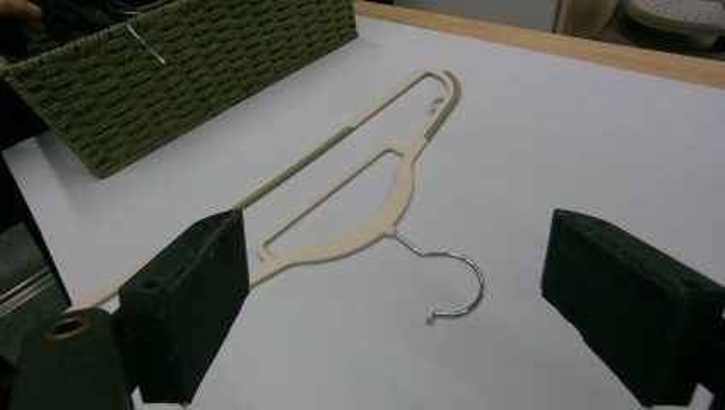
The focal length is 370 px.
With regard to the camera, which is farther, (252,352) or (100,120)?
(100,120)

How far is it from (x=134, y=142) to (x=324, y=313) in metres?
0.290

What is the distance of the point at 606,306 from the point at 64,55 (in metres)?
0.416

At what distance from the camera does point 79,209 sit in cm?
35.0

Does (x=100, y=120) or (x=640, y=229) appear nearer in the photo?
(x=640, y=229)

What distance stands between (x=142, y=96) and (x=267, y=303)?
10.41 inches

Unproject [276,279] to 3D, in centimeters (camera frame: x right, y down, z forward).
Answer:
(-6.0, 5.2, 26.0)

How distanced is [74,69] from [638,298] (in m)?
0.421

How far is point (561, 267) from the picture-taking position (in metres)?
0.091

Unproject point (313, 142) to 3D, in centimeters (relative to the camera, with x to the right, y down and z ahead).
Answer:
(-4.7, -6.1, 36.6)

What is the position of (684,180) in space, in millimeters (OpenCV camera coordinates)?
(230, -17, 262)

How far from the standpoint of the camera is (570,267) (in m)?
0.088

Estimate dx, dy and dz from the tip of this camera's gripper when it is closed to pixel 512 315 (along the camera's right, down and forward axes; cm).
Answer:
(7.9, 5.8, 10.4)

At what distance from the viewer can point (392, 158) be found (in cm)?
33.1

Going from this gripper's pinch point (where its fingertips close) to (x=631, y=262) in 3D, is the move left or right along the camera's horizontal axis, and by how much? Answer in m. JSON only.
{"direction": "right", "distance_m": 0.044}

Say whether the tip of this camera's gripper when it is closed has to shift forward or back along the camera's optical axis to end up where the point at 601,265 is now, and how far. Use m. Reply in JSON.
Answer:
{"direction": "back", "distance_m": 0.034}

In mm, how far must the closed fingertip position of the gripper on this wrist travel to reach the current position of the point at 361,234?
161

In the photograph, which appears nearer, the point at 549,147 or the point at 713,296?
the point at 713,296

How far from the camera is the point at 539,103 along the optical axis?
1.156 ft

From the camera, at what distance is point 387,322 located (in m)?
0.226

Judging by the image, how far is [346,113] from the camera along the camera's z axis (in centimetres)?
39.4

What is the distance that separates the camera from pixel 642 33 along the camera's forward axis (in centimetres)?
156.8

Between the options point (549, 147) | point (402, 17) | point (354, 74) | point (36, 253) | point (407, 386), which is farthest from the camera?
point (36, 253)

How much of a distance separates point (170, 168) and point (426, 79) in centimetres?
28.9

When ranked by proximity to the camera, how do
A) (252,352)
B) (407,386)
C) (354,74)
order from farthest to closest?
(354,74) → (252,352) → (407,386)

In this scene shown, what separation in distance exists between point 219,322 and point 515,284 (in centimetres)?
19.6

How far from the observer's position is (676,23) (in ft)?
4.609
